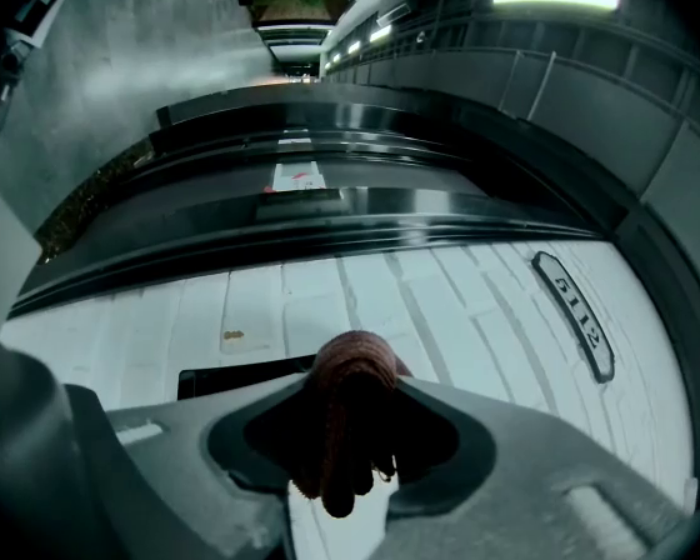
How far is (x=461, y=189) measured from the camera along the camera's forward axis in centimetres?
88.5

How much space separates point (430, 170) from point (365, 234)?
1080 millimetres

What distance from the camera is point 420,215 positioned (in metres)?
0.227

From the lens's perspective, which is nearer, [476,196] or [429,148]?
[476,196]

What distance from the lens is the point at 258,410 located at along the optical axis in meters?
0.061

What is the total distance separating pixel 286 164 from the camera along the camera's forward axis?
2.802 feet

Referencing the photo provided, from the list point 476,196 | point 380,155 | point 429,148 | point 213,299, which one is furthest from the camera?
point 429,148

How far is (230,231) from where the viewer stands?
18.3 cm

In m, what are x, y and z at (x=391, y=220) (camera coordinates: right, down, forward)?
(0.051, -0.073, 0.221)

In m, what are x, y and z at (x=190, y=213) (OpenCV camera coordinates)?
(-0.211, -0.088, 0.198)

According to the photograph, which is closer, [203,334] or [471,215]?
[203,334]

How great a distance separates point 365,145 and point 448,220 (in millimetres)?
918

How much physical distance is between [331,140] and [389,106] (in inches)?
55.91

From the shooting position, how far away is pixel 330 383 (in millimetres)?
87

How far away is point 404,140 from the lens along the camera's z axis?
3.474ft

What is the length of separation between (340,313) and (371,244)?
0.095m

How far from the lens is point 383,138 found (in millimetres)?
1017

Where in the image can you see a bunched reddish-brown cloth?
(349, 390)
